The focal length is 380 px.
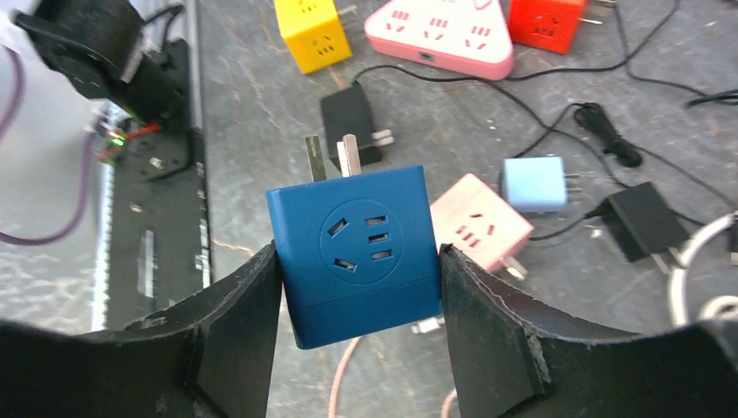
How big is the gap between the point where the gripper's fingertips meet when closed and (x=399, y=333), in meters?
0.17

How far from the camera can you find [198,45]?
0.48 meters

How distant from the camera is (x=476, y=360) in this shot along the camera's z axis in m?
0.10

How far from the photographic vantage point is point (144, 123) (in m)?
0.42

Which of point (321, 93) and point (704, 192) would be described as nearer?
point (704, 192)

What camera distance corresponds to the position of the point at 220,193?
0.39 metres

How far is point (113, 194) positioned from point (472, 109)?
39.8 centimetres

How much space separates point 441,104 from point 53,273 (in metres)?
0.45

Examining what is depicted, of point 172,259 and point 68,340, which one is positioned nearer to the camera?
point 68,340

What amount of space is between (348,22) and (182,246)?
308 millimetres

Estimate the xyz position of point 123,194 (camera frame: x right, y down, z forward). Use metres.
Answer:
(-0.272, -0.017, 0.416)

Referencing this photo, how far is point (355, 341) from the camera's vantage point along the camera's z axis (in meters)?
0.30

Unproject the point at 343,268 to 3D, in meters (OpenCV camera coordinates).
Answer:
(-0.008, 0.021, 0.133)

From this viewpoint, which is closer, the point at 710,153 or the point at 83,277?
the point at 710,153

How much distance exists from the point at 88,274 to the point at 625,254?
0.50 m

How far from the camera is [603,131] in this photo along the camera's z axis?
0.993 feet

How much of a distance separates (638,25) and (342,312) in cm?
39.2

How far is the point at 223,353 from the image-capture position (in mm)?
80

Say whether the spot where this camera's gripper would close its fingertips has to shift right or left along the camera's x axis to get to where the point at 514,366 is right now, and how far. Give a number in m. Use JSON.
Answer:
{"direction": "right", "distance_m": 0.030}

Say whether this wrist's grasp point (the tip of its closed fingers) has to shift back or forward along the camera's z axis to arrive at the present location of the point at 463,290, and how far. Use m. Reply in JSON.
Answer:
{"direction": "back", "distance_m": 0.041}

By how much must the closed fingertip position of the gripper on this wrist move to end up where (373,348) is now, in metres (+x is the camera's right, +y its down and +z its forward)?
(0.007, 0.094, 0.151)

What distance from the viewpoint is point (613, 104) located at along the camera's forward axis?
32.4 cm

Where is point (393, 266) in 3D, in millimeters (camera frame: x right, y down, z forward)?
(10, 20, 137)

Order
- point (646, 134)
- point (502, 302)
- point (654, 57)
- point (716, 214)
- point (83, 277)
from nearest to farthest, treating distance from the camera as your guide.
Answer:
1. point (502, 302)
2. point (716, 214)
3. point (646, 134)
4. point (654, 57)
5. point (83, 277)

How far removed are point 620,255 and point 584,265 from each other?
2.7cm

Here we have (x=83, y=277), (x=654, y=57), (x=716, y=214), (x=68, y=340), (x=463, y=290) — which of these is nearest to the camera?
(x=68, y=340)

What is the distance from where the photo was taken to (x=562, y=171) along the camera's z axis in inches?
11.31
